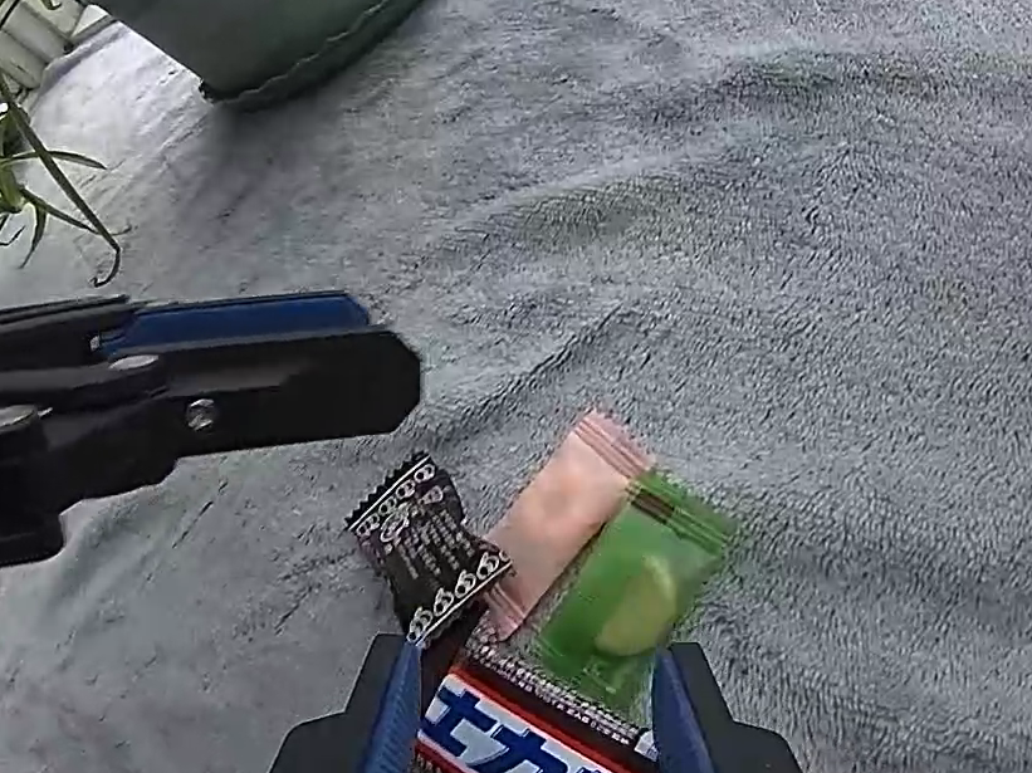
With x counting up from the image's left edge, would assigning the green lime candy near (634, 590)'s x to the black candy near (425, 552) by mistake give an x that is too large or too small?
Too large
To spot the towel near (835, 238) near the end of an edge-to-edge sweep of the photo, should the sweep begin at the left or right edge?
Left
Would the towel near (835, 238) be right of centre in a horizontally flipped copy of this image?
No
So that the arms' paths don't cross, which object should the left-hand arm in the image handle, the green lime candy near (634, 590) or the black candy near (425, 552)?
The black candy
